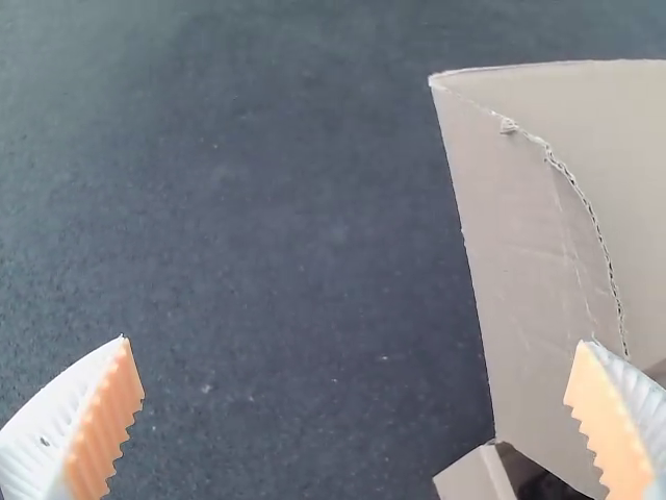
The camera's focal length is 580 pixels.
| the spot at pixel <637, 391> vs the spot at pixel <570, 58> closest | spot at pixel <637, 391> |
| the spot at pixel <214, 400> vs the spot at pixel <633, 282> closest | spot at pixel <633, 282> |
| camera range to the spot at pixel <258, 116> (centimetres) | 38 |
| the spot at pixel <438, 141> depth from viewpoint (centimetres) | 38 |
